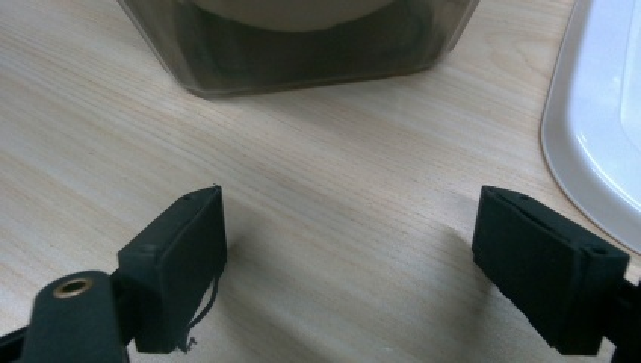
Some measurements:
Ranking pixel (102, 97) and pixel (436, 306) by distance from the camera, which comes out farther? pixel (102, 97)
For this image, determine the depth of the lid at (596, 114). 11.3 cm
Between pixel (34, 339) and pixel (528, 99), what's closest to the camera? pixel (34, 339)
